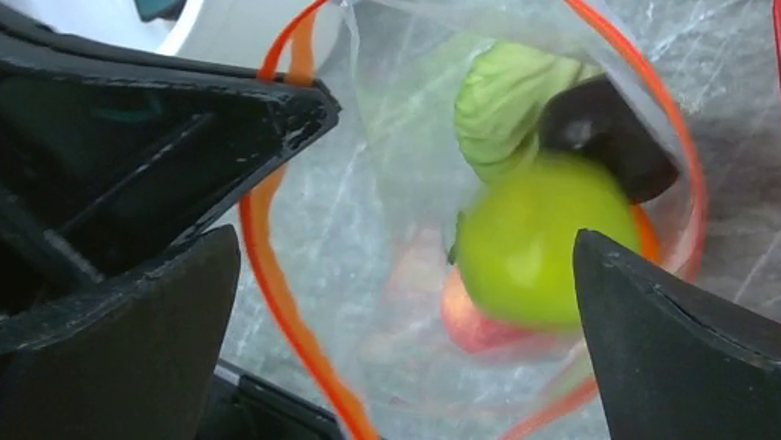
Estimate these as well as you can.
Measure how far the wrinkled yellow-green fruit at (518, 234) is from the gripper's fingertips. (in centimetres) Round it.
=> From the end effector fingertips to the wrinkled yellow-green fruit at (518, 234) it is 13 cm.
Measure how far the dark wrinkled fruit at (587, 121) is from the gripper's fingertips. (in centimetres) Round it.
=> From the end effector fingertips to the dark wrinkled fruit at (587, 121) it is 15 cm.
